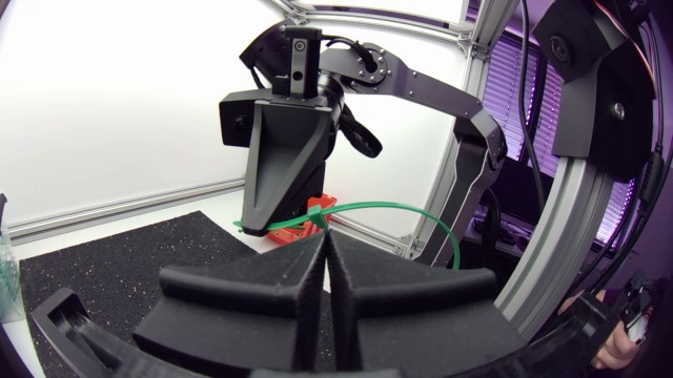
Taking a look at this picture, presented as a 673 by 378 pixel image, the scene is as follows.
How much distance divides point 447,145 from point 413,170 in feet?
0.49

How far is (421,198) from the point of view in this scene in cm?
77.1

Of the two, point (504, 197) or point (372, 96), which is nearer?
point (372, 96)

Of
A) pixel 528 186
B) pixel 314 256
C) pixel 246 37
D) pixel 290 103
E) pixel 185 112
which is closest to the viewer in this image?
pixel 314 256

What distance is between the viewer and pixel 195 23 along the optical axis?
520 millimetres

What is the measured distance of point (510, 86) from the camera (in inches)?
75.01

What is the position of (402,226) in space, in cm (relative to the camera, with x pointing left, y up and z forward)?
(-26.8, -19.6, 80.0)

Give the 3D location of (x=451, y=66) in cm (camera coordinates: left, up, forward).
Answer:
(-42.3, 35.4, 67.2)

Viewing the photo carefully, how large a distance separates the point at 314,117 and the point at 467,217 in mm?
325

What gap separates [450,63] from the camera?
2.201ft

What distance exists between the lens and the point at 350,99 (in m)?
0.83

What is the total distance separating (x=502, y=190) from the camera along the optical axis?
140.8cm

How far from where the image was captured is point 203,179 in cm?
79.0

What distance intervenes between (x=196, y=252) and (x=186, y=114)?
42.0 centimetres

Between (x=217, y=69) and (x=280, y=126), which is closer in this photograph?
(x=280, y=126)

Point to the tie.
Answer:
(400, 206)

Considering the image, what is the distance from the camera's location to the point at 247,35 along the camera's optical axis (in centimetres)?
72.0

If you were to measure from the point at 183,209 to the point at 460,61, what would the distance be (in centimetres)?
103.2
